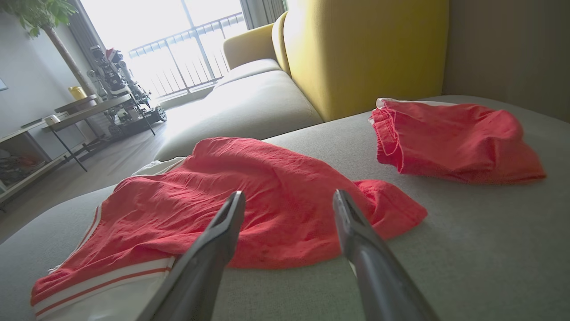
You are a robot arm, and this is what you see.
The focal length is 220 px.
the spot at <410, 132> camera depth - 24.0 centimeters.
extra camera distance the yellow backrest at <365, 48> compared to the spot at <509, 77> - 11.0 centimeters.
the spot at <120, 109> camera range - 244.7 centimeters.
